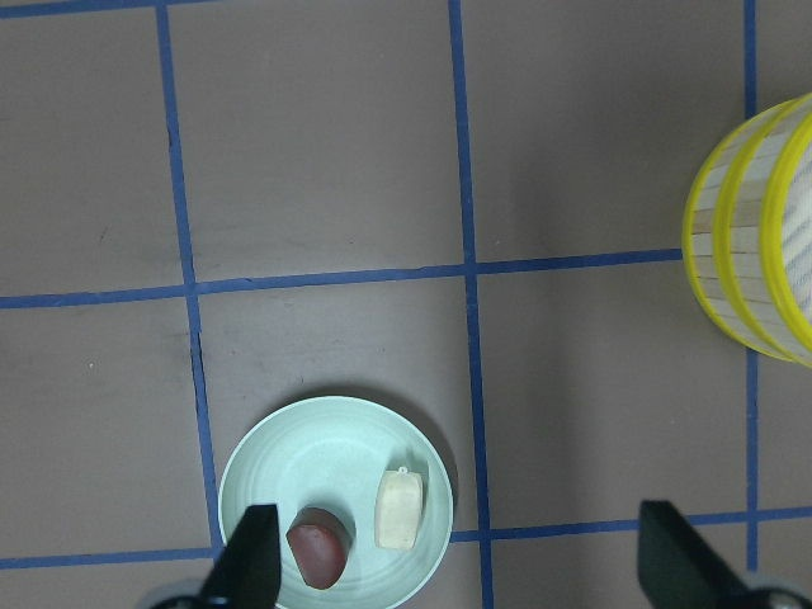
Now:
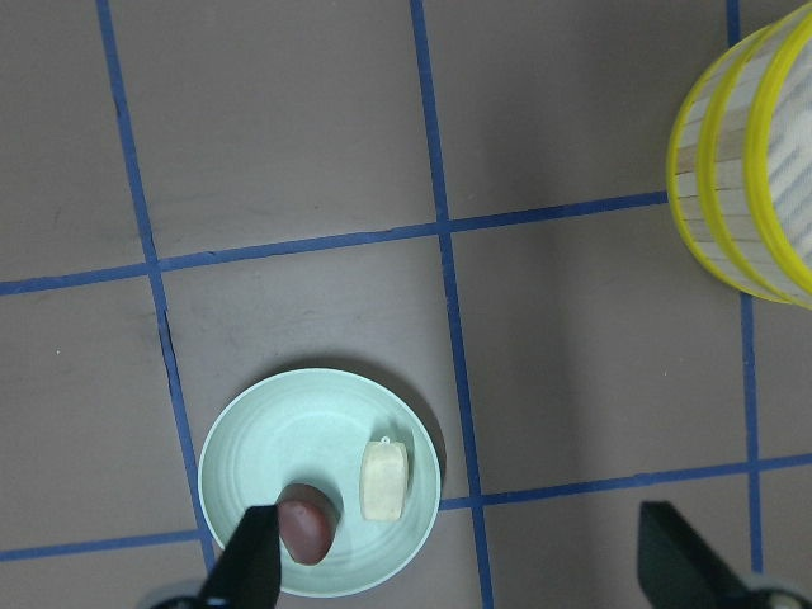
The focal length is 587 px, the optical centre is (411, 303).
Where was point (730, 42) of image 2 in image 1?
[747, 115]
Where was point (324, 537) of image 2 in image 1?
[336, 562]
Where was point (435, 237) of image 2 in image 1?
[462, 278]
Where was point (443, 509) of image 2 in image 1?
[453, 541]
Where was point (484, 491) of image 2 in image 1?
[492, 526]
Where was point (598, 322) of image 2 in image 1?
[611, 368]
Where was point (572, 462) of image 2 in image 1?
[580, 502]
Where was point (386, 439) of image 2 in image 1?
[403, 469]
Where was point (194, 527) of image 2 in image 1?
[208, 545]
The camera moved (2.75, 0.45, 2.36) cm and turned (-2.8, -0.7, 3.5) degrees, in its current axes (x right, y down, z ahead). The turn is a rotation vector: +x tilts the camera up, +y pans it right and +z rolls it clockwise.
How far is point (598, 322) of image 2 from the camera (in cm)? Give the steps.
Same point in image 1: (611, 368)
Lens distortion: small
With the camera's turn undone = (611, 368) rotated by (2.8, 0.7, -3.5) degrees = (621, 327)
Shift in x = 621 - 598 = 23 px
Pixels from centre = 621 - 411 = 210 px
Depth = (focal length × move right - pixels from centre × move ahead) / shift = (587 × 2.75 - 210 × 2.36) / 23 = (1614.25 - 495.6) / 23 = 1118.65 / 23 = 48.6 cm
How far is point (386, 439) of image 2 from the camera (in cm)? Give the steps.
Same point in image 1: (403, 469)
Lens distortion: small
With the camera's turn undone = (403, 469) rotated by (2.8, 0.7, -3.5) degrees = (419, 438)
Shift in x = 419 - 386 = 33 px
Pixels from centre = 419 - 411 = 8 px
Depth = (focal length × move right - pixels from centre × move ahead) / shift = (587 × 2.75 - 8 × 2.36) / 33 = (1614.25 - 18.88) / 33 = 1595.37 / 33 = 48.3 cm
